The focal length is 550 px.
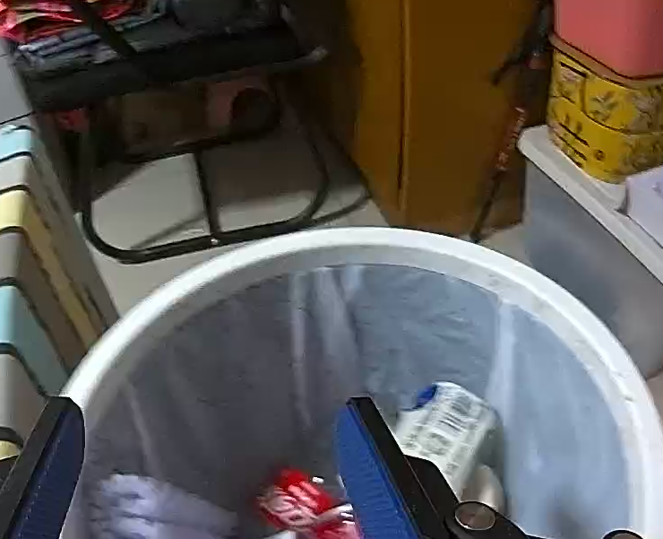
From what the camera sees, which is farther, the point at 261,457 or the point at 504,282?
the point at 261,457

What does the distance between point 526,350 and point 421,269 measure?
0.06 metres

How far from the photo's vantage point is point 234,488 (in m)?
0.28

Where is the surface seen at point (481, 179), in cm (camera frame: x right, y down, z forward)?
(27.2, -15.6, 95.3)

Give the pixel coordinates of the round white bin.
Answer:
[397, 250]

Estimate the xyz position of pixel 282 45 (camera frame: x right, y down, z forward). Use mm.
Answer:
(-63, -341, 792)

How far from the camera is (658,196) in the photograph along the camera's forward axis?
66.5 cm

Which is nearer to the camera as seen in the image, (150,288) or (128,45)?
(128,45)

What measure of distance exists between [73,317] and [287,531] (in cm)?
21.3

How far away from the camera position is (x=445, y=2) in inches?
28.00

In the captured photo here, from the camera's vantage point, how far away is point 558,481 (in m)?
0.23

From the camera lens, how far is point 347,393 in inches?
12.44

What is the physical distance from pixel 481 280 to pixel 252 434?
145 millimetres

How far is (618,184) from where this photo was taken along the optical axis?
29.74 inches

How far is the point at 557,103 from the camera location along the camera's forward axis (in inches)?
31.53

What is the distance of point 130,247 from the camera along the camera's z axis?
1032mm

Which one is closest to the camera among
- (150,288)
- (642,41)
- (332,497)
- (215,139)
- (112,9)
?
(332,497)

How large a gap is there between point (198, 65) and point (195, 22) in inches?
2.68
